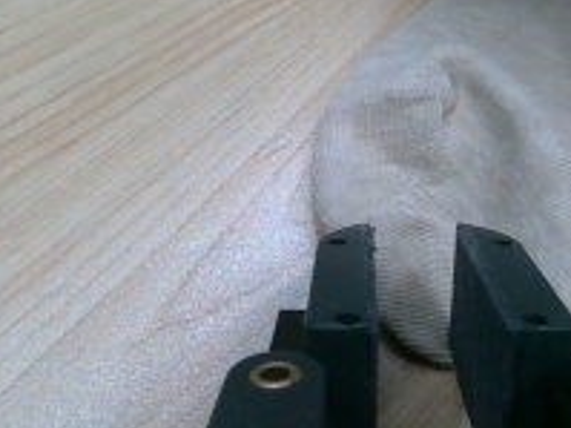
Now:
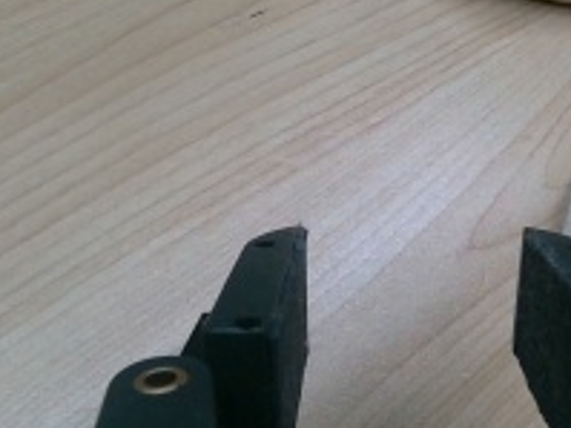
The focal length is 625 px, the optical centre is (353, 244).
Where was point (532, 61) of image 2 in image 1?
[304, 38]
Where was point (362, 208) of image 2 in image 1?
[19, 275]
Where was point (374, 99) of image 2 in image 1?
[71, 108]
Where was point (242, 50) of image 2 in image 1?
out of view
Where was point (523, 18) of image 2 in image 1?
out of view
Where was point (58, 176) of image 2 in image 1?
out of view
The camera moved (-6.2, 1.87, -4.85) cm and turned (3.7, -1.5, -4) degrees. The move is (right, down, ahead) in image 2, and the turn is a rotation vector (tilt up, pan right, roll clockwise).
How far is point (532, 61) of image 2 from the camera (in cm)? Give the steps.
In image 1: (304, 38)
Lens distortion: small
Without the rotation = (304, 38) rotated by (-3.7, 1.5, 4) degrees = (334, 80)
Shift in x = 334 − 532 = -198 px
Pixels from centre = 334 − 353 = -19 px
Depth = (focal length × move right − pixels from centre × move ahead) ÷ shift = (625 × (-6.2) − (-19) × (-4.85)) ÷ (-198) = (-3875 − 92.15) ÷ (-198) = -3967.15 ÷ (-198) = 20.0 cm
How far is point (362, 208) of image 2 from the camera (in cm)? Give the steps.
In image 1: (19, 275)
Lens distortion: small
Without the rotation = (19, 275) rotated by (-3.7, 1.5, 4) degrees = (36, 292)
Shift in x = 36 − 362 = -326 px
Pixels from centre = 36 − 353 = -317 px
Depth = (focal length × move right − pixels from centre × move ahead) ÷ shift = (625 × (-6.2) − (-317) × (-4.85)) ÷ (-326) = (-3875 − 1537.45) ÷ (-326) = -5412.45 ÷ (-326) = 16.6 cm
